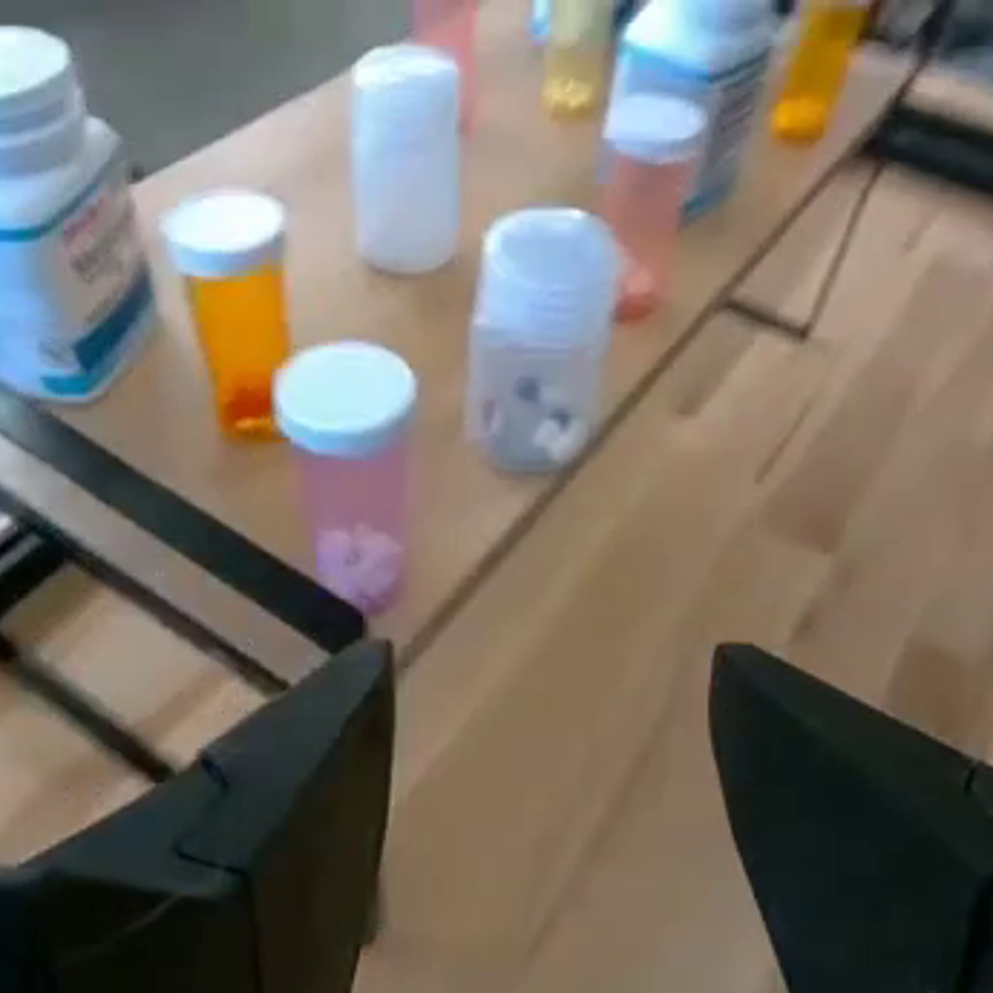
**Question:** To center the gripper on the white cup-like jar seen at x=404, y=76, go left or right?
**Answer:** left

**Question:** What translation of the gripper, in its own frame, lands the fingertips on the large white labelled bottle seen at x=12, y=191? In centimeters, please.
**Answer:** left by 11.9 cm; up by 5.5 cm; forward by 12.9 cm

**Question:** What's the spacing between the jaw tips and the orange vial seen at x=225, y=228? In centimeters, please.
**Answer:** 14.9 cm

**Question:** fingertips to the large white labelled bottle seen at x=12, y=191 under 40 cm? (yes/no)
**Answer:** yes

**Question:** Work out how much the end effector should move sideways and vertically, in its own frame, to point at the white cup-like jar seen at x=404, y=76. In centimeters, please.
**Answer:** left by 3.4 cm; up by 8.6 cm

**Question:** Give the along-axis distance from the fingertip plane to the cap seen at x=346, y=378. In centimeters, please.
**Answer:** 8.2 cm

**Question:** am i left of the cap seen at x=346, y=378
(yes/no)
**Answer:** no

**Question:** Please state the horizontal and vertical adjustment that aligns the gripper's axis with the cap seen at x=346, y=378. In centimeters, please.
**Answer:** left by 3.7 cm; up by 2.1 cm

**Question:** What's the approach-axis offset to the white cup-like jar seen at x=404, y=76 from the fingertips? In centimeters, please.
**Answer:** 19.5 cm

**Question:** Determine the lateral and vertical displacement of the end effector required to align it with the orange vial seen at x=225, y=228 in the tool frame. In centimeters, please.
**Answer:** left by 6.9 cm; up by 4.7 cm

